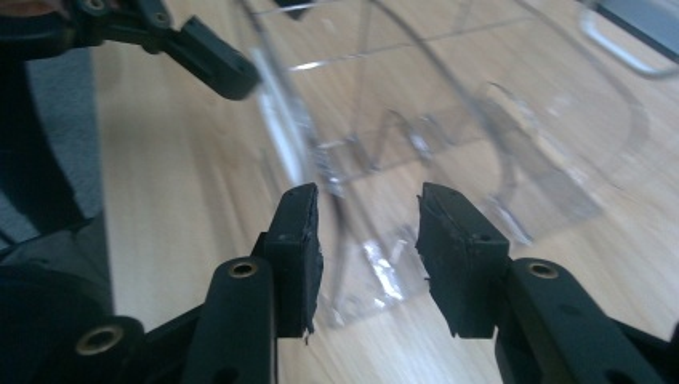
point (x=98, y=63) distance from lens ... 35.0 centimetres.
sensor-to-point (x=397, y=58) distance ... 37.8 centimetres.
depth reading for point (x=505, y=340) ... 7.0 centimetres.
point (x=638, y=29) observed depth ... 43.3 centimetres.
